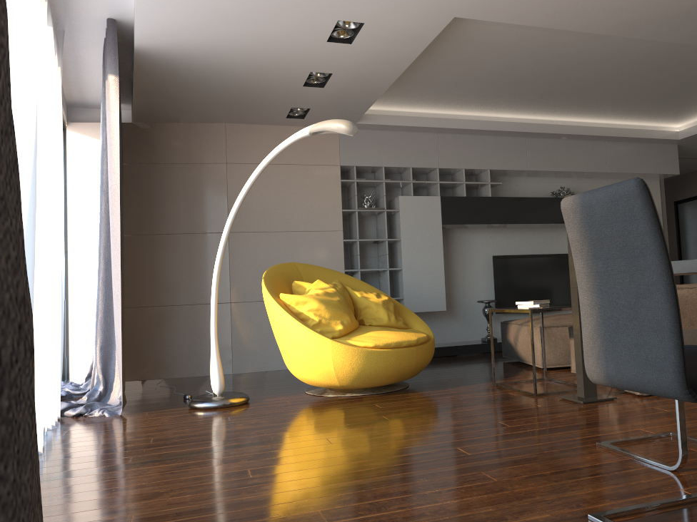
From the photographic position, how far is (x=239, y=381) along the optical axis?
5.68 metres

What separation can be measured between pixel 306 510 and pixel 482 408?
1798mm

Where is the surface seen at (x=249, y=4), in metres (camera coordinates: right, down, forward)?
(-0.59, -1.56, 3.89)

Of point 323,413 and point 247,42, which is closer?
point 323,413

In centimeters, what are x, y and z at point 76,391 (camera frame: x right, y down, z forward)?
(-217, 105, 532)

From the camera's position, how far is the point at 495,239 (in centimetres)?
751

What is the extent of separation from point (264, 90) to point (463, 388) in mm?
3008

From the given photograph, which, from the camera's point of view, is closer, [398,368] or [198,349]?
[398,368]

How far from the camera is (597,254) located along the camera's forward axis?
5.59 feet

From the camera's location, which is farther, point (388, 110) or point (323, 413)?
point (388, 110)

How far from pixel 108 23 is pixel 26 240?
232 centimetres

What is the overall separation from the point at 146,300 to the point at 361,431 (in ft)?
12.0

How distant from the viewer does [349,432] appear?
129 inches

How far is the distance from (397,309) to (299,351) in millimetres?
1383

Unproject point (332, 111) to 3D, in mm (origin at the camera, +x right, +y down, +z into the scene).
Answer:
(-151, -1451, 6126)

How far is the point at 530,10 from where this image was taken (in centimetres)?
396

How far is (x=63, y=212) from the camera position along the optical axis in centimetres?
456

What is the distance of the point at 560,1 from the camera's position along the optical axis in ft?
12.6

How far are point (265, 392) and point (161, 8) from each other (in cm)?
277

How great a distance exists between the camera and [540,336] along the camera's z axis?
201 inches

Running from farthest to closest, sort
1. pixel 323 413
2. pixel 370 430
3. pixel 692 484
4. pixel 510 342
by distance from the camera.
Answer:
1. pixel 510 342
2. pixel 323 413
3. pixel 370 430
4. pixel 692 484

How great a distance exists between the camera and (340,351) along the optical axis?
4161 millimetres

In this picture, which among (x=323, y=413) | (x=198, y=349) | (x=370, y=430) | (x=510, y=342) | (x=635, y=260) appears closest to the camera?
(x=635, y=260)
